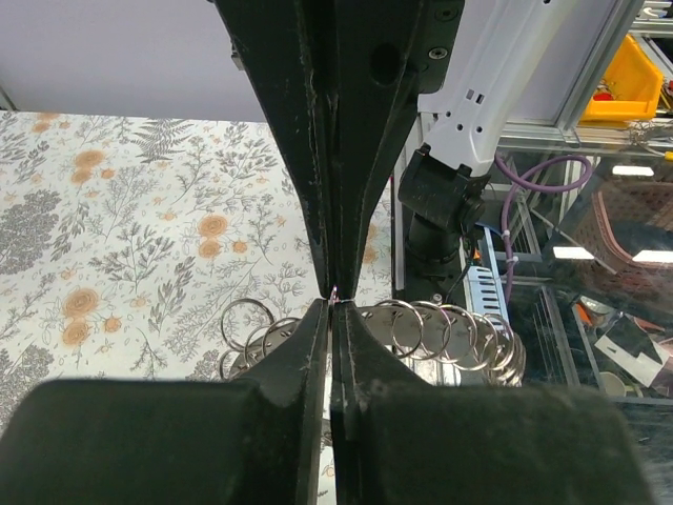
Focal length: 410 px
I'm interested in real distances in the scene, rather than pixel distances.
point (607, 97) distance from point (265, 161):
64.5 centimetres
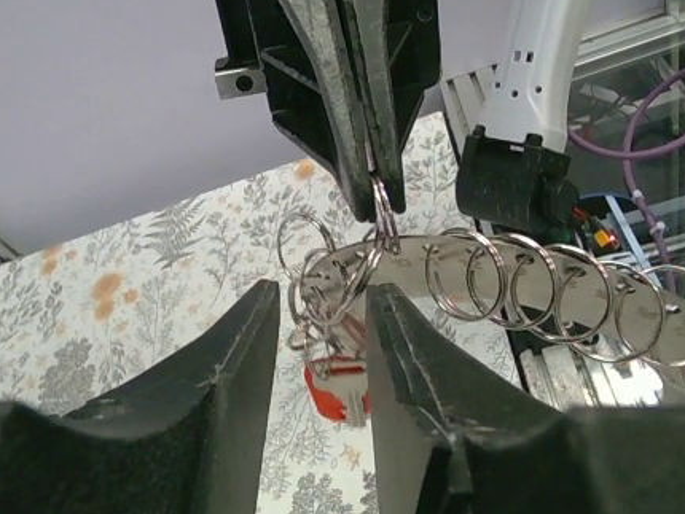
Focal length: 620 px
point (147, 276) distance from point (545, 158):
52.7 centimetres
